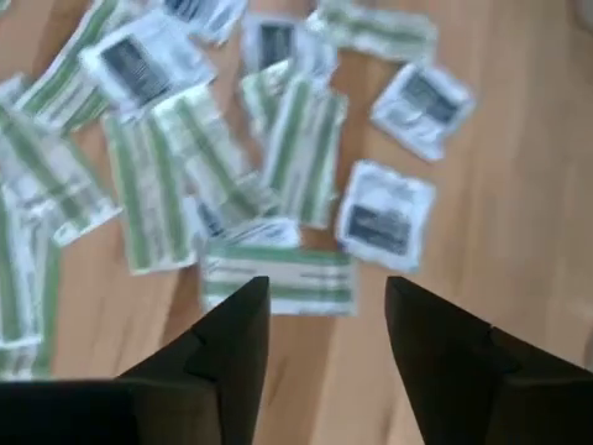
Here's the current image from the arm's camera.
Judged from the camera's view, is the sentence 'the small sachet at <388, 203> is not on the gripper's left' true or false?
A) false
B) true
B) true
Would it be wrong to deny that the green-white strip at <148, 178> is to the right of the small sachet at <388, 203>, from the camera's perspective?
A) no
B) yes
A) no
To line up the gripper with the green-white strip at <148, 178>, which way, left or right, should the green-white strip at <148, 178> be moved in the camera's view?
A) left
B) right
B) right
